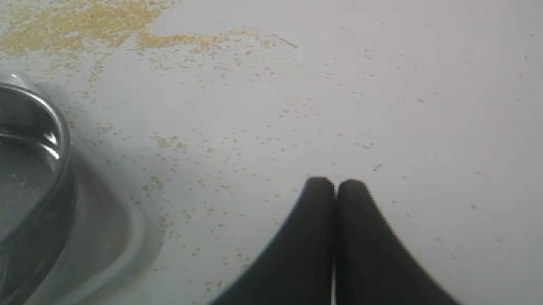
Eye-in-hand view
**Question:** Mirror this picture across its horizontal midline: is the tray near (102, 237) now right or left of centre?
**Answer:** left

**Question:** To move the sieve near (39, 162) farther from the frame's centre, would a right or left pan of the camera help?
**Answer:** right

